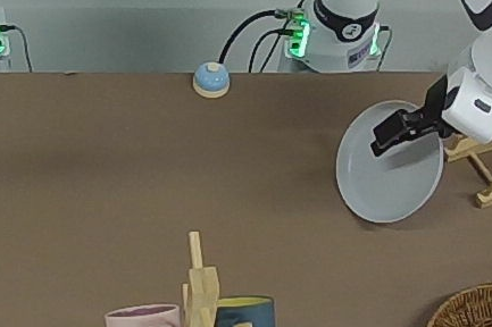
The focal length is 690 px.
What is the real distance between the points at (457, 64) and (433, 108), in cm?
6.9
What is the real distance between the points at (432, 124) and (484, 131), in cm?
11.5
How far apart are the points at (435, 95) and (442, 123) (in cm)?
3.7
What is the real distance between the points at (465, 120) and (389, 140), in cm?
13.3
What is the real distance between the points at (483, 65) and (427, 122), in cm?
12.4
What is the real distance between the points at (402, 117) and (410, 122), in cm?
1.4
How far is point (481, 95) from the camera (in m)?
0.829
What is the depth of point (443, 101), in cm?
89.0
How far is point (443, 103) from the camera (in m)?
0.890
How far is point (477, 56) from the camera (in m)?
0.823
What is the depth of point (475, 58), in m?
0.824
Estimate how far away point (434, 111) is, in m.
0.906
